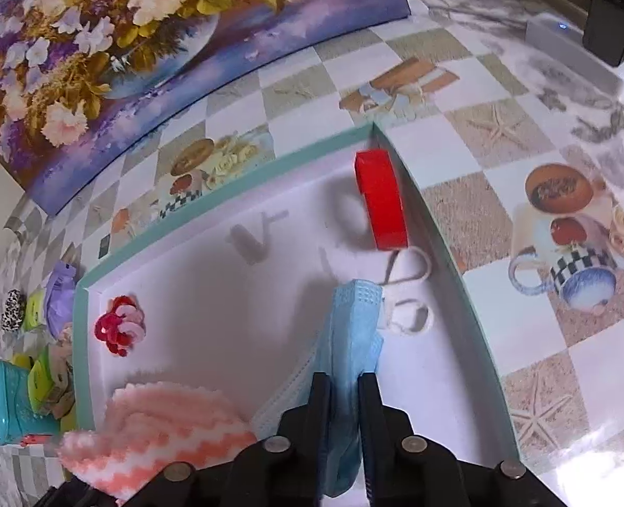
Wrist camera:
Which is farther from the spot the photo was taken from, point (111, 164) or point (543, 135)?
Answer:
point (111, 164)
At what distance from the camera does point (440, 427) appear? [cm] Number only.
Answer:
13.7
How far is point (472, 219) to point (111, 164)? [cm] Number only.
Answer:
44.1
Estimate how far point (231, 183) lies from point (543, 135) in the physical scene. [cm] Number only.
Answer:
22.8
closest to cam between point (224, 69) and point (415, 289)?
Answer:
point (415, 289)
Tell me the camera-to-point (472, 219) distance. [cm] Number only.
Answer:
17.7
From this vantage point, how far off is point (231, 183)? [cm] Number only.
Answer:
21.6
